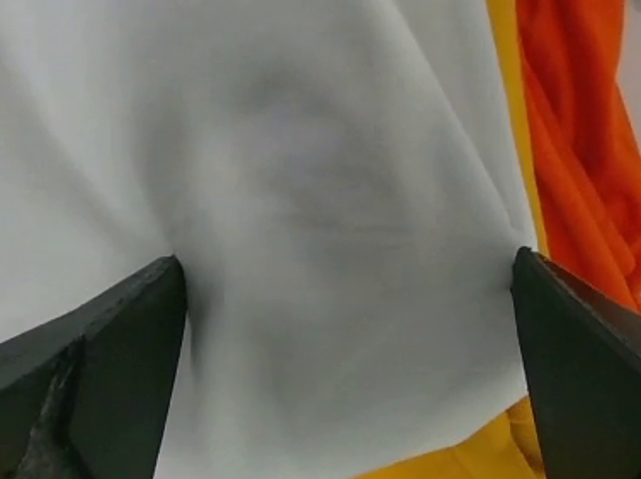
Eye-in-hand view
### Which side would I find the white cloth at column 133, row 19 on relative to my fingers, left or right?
Left

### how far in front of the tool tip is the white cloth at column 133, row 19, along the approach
0.030 metres

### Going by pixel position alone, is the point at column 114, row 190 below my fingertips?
No

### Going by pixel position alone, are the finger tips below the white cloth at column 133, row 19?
Yes

